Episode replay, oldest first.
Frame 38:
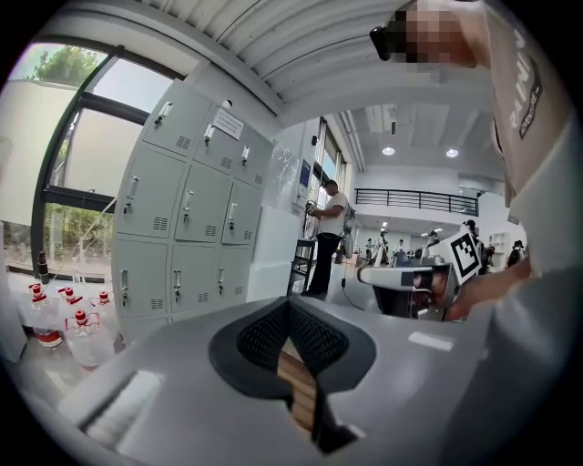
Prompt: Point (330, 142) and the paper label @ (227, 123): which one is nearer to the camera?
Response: the paper label @ (227, 123)

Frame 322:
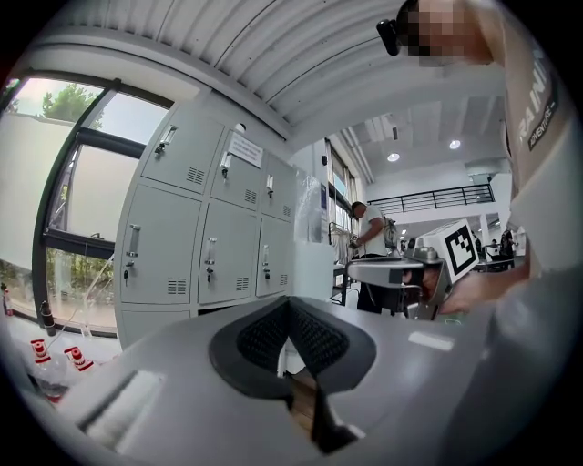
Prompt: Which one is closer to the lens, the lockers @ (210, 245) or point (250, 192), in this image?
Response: the lockers @ (210, 245)

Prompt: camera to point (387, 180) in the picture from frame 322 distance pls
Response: 6.27 m

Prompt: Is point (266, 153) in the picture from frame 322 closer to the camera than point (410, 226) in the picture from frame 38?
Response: yes

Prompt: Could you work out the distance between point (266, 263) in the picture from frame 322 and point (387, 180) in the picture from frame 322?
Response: 8.28 m

